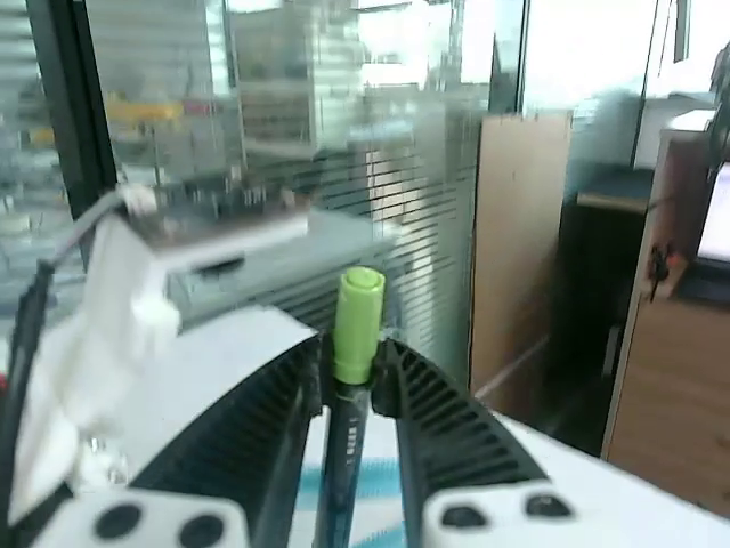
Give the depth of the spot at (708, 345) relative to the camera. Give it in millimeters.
1132 mm.

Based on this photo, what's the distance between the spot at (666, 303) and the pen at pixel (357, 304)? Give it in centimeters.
122 cm.

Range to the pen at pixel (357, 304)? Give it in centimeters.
13 cm.

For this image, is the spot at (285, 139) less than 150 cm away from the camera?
Yep.

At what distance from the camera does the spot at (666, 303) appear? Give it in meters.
1.16 m.

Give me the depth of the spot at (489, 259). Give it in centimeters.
134 cm.

